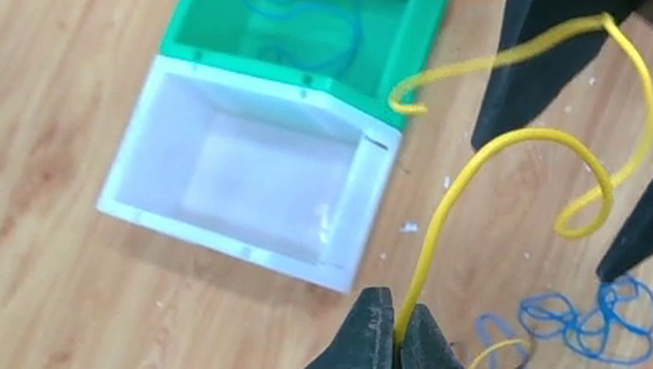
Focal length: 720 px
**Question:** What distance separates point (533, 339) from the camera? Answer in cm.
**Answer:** approximately 46.7 centimetres

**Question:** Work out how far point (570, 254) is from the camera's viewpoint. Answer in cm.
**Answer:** approximately 47.3 centimetres

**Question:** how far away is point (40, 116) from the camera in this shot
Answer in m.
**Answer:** approximately 0.669 metres

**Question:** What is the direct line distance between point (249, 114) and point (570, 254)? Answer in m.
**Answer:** approximately 0.266 metres

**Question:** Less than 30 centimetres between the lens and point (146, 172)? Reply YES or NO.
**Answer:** NO

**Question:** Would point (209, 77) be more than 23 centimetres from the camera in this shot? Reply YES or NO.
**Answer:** YES

